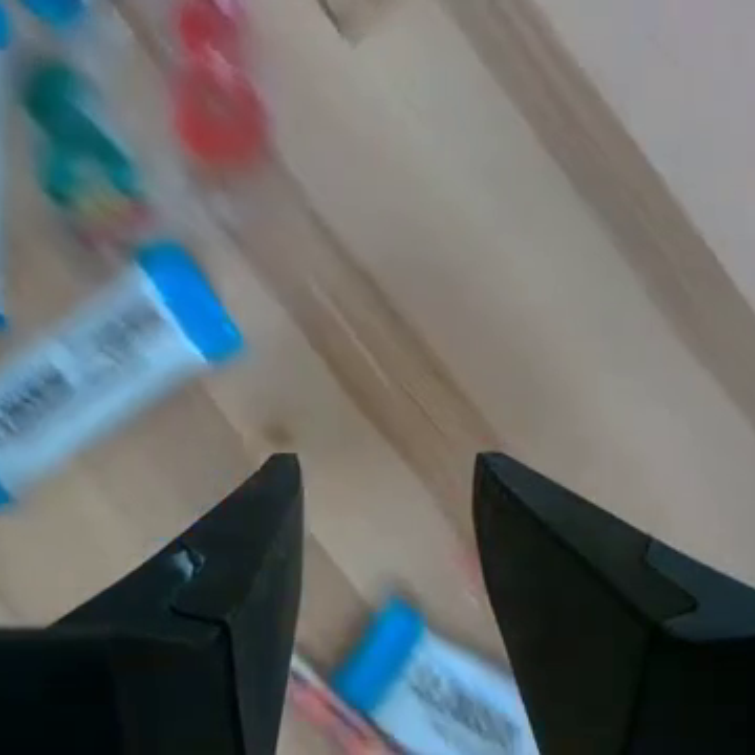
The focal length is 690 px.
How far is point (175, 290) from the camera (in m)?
0.184
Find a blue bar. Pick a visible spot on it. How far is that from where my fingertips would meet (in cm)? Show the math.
Where the fingertips would meet: pixel (407, 490), depth ≈ 10.9 cm
Blue bar: pixel (82, 378), depth ≈ 18.6 cm
Ahead = object depth - fingertip depth = 18.6 - 10.9 = 7.7 cm
Right of the fingertips ≈ -8.1 cm
Down from the fingertips ≈ -1.7 cm
Total distance = √(ahead² + right² + down²) = √(7.7² + (-8.1)² + (-1.7)²) = 11.3 cm
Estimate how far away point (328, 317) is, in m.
0.188
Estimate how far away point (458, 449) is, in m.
0.189
